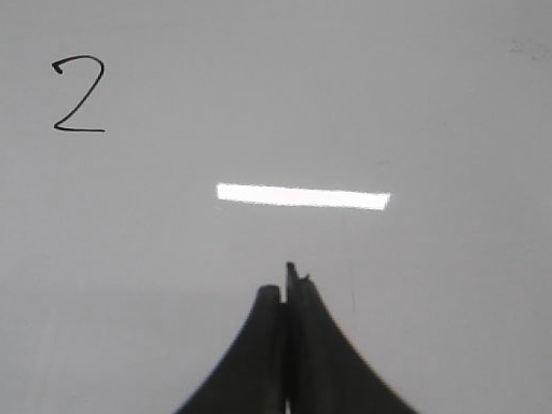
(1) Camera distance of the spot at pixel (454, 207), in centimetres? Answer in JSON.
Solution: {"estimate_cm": 36.5}
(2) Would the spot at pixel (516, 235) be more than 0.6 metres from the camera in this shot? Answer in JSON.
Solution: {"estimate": false}
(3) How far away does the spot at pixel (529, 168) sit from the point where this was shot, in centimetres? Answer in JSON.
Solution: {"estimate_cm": 36.9}
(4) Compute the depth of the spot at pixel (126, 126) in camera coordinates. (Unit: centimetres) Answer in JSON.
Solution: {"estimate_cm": 36.6}
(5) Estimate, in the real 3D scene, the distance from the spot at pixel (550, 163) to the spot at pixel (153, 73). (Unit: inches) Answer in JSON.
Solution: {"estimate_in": 11.2}
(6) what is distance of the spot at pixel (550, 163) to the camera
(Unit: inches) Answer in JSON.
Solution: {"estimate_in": 14.6}
